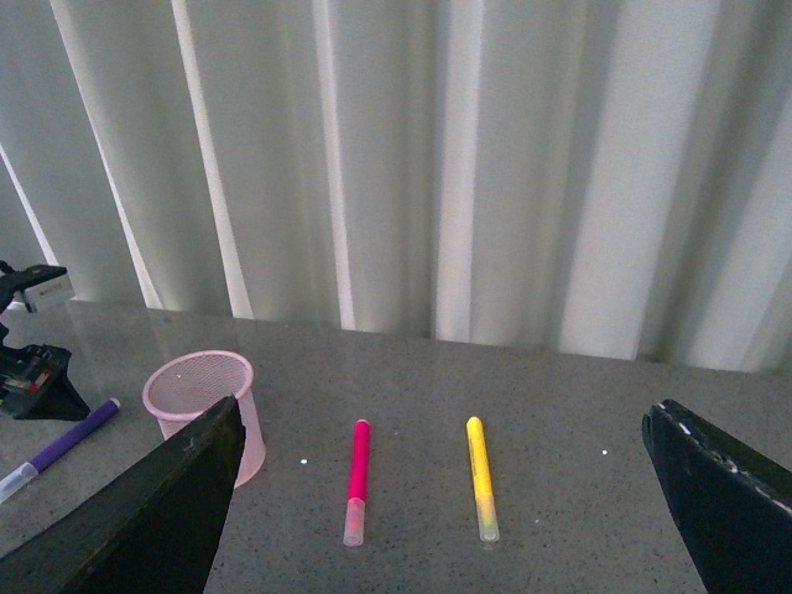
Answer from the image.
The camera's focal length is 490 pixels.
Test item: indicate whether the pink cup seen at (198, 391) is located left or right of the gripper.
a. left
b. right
a
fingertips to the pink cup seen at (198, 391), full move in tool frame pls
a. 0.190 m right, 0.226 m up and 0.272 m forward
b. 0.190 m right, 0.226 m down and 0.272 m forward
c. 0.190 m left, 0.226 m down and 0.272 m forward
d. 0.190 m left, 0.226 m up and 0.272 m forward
c
